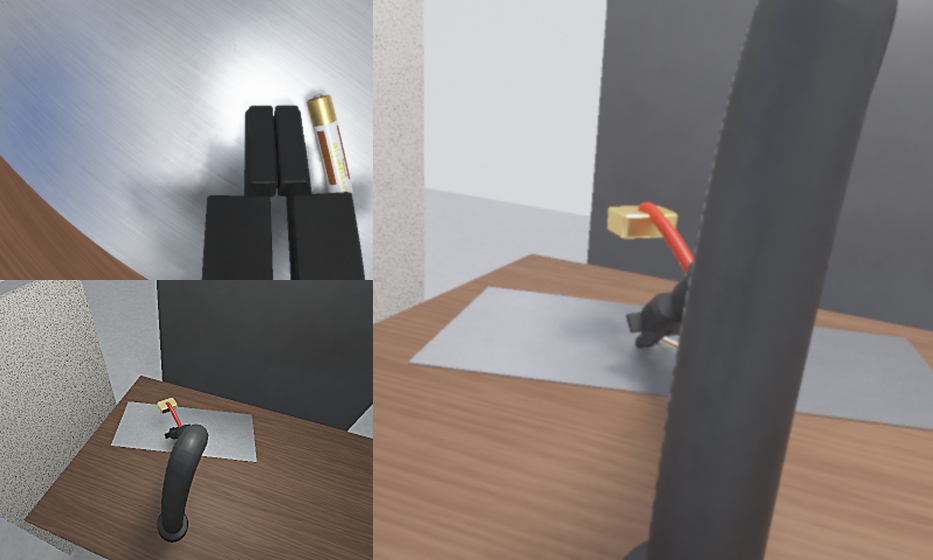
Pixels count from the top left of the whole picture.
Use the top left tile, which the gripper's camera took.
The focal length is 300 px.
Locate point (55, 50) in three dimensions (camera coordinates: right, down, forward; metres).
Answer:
(-0.067, -0.041, 0.133)

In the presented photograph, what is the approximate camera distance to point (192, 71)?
121 mm

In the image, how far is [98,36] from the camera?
12.7cm

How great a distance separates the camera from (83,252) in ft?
0.492

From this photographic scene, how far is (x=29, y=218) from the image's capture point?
154 mm

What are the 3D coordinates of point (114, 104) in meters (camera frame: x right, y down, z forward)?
(-0.033, -0.015, 0.130)

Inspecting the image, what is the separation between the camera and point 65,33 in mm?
130

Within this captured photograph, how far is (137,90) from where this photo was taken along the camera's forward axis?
127 mm

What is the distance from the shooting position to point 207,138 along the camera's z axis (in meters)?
0.124

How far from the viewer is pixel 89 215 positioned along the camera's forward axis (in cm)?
14.2
